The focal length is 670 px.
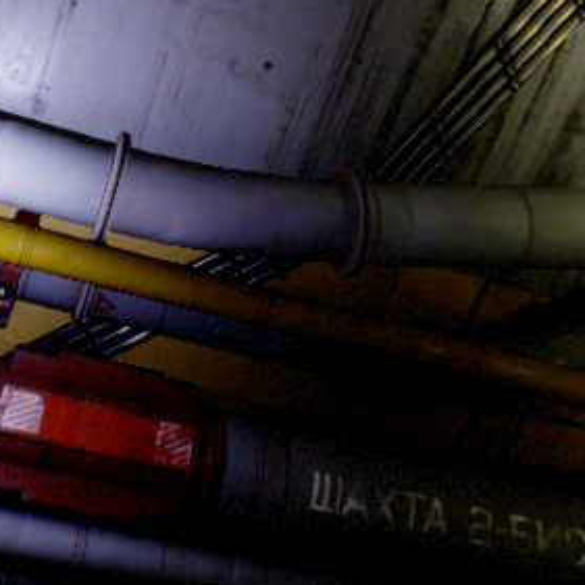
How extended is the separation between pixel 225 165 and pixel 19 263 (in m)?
1.73

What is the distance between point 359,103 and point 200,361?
2379 millimetres

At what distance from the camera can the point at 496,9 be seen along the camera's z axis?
4.69 m

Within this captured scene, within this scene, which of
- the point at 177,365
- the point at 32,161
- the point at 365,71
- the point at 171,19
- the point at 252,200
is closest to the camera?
the point at 32,161

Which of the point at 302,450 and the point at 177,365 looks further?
the point at 177,365

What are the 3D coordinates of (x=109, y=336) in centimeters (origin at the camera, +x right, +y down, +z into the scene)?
(-143, 32, 512)

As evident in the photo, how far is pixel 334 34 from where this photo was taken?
4508mm

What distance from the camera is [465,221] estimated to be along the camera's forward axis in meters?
4.02

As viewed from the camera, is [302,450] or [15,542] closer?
[15,542]

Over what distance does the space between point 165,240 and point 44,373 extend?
1321mm

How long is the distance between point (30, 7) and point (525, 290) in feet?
14.5

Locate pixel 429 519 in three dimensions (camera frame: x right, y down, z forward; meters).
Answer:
(0.87, 1.46, 4.99)

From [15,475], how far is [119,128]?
233 centimetres

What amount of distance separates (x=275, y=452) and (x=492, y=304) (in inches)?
90.4

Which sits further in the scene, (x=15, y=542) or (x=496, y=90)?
(x=496, y=90)

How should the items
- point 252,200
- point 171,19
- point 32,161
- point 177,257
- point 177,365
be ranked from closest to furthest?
1. point 32,161
2. point 252,200
3. point 171,19
4. point 177,257
5. point 177,365

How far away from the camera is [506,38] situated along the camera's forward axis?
186 inches

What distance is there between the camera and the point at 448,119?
16.1 feet

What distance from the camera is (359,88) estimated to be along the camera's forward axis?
186 inches

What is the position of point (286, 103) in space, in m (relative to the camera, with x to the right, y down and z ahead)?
(-0.05, -1.36, 4.66)

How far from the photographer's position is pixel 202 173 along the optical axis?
3.66 metres

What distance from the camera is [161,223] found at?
360 centimetres

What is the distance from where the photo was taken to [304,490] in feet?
15.3
